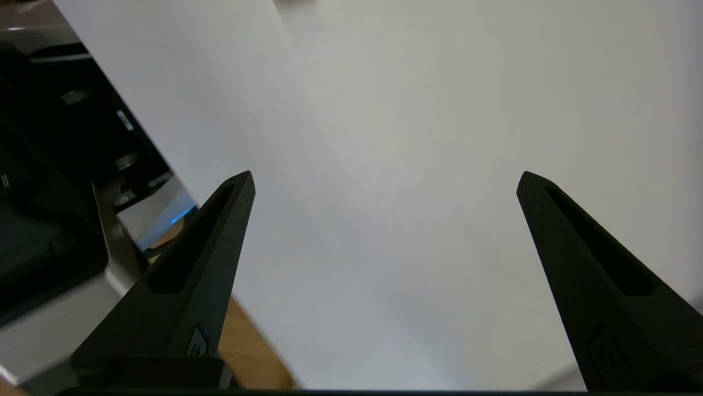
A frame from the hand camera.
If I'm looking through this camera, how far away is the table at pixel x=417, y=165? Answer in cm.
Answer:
In camera coordinates, the table at pixel x=417, y=165 has a depth of 39.4 centimetres.
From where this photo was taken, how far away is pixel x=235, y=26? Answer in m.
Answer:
Pixel x=235, y=26 has a depth from the camera of 0.315 metres.
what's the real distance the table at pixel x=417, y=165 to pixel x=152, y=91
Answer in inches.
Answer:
Straight-line distance, the table at pixel x=417, y=165 to pixel x=152, y=91: 10.6 inches.
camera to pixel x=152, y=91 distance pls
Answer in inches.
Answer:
Pixel x=152, y=91 appears at a camera distance of 12.3 inches.
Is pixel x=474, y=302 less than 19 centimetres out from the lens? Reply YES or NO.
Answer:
NO
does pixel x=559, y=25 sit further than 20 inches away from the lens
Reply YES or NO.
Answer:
NO
